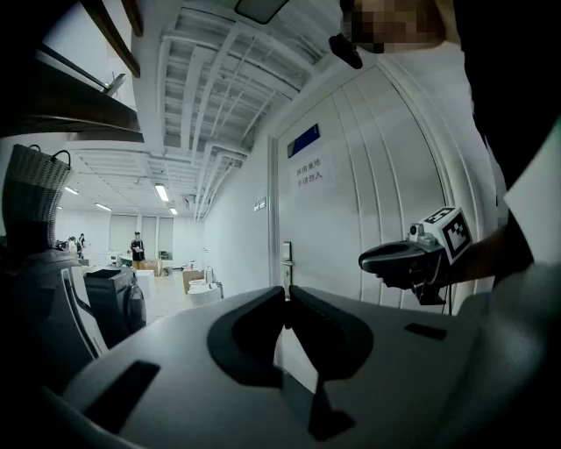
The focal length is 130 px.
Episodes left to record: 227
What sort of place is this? It is an indoor room like an office or workspace, with white walls and exposed ceiling beams.
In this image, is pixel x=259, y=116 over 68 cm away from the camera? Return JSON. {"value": true}
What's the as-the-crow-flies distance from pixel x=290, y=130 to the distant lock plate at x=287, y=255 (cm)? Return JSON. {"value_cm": 92.3}
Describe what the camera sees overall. A fisheye view looks past dark gripper jaws over a smooth grey surface towards a pale door with a sign on it. On the right, a person in dark clothing with a blurred face has a handheld device with a black-and-white marker near their hand. On the left, a large white room opens up, with boxes, furniture and people in the background.
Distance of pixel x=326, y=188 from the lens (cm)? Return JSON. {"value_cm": 62.8}
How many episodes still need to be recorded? 227 episodes
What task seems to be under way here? Possibly handling something with handheld grippers; the exact task is unclear.
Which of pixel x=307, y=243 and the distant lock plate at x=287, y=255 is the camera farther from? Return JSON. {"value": "distant lock plate at x=287, y=255"}
